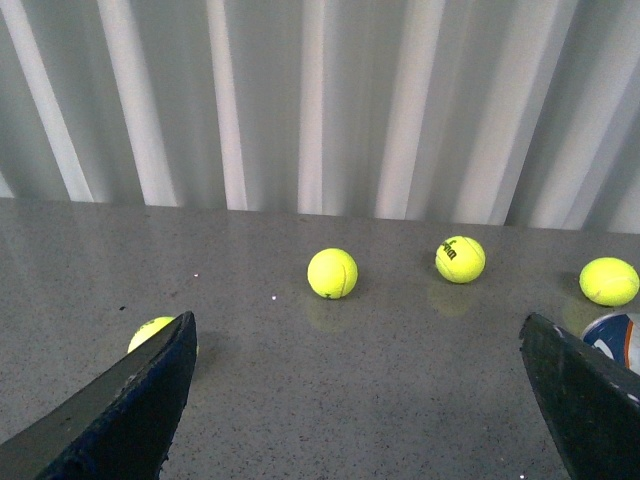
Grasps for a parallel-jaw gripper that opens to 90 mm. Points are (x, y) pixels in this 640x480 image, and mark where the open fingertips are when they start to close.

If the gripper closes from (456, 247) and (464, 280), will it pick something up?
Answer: Yes

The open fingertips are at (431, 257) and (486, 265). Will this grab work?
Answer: Yes

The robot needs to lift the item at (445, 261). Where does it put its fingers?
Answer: [[428, 254], [490, 270]]

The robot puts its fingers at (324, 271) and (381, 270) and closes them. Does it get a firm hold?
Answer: No

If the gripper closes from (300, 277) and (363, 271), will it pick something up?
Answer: Yes

